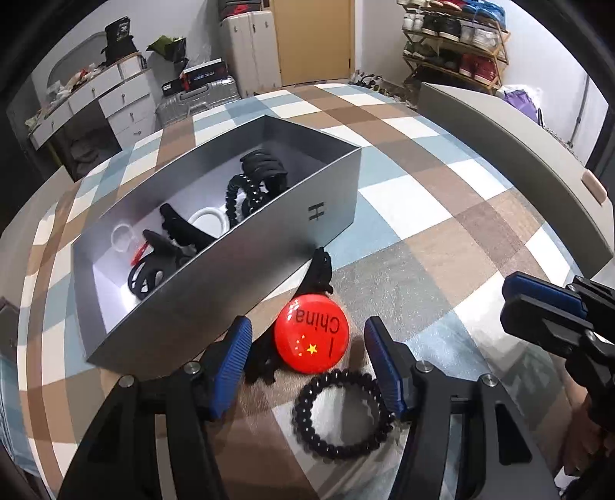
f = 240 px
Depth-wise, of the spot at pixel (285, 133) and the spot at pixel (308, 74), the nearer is the spot at pixel (285, 133).
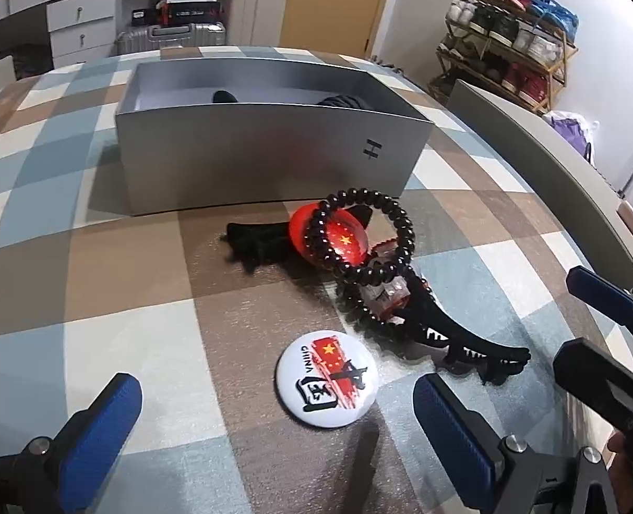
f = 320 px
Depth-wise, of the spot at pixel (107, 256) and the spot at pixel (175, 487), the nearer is the spot at pixel (175, 487).
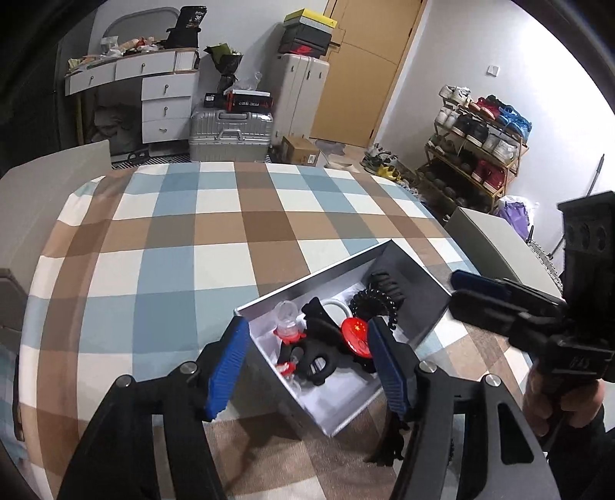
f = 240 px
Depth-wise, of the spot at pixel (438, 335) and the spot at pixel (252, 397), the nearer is the spot at pixel (252, 397).
